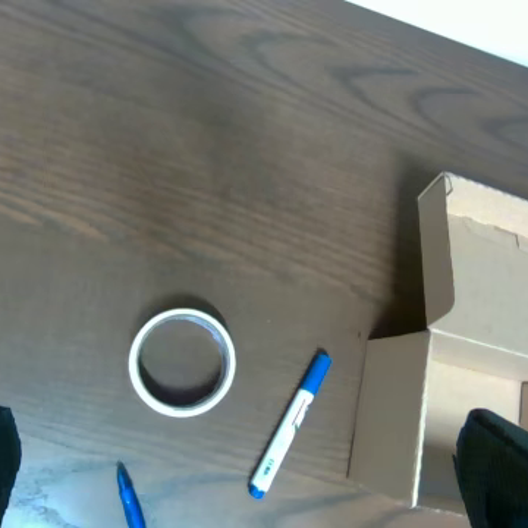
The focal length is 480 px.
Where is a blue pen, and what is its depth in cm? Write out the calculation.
Position in the image: (264, 474)
Edges: (253, 495), (325, 352)
Apparent span = sqrt((325 - 253)^2 + (495 - 352)^2) = 160 px
Actual span ≈ 14.1 cm
Distance = focal length * actual span / apparent span = 480 * 14.1 / 160 = 42.3 cm
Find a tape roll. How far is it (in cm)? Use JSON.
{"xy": [182, 314], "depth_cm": 42.3}
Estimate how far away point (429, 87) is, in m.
0.56
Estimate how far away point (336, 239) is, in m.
0.49
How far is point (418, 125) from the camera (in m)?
0.55
